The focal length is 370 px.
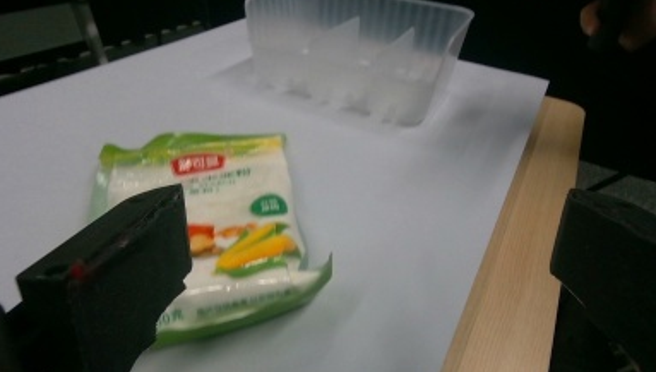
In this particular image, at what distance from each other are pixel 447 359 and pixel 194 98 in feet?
1.198

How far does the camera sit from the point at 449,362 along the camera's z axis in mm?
205

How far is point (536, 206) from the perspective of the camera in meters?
0.317

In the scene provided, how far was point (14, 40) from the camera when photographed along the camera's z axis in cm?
144.5

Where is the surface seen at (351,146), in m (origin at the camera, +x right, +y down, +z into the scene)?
(0.023, -0.038, 0.361)

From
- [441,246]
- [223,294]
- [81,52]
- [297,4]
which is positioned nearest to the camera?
[223,294]

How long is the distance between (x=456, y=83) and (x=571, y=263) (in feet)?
1.467

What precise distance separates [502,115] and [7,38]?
179.8cm

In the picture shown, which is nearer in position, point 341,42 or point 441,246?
point 441,246

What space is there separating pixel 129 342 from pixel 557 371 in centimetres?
23.6

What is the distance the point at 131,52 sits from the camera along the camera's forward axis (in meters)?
2.257

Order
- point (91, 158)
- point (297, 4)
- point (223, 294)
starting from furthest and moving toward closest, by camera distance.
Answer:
1. point (297, 4)
2. point (91, 158)
3. point (223, 294)

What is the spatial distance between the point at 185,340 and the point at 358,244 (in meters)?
0.126

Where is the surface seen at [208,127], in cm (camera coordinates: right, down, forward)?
(-12.0, -5.9, 37.6)

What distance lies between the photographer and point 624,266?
0.069m

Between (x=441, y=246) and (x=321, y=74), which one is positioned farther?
(x=321, y=74)

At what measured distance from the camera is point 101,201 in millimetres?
265

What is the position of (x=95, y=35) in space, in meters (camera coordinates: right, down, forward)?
(-1.012, -0.656, 1.627)

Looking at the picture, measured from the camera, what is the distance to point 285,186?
26.5cm

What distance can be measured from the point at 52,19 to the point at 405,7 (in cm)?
167.4

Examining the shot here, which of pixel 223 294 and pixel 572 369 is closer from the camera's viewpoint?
pixel 223 294

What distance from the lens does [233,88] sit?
1.470 feet

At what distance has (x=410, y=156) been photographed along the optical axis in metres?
0.351
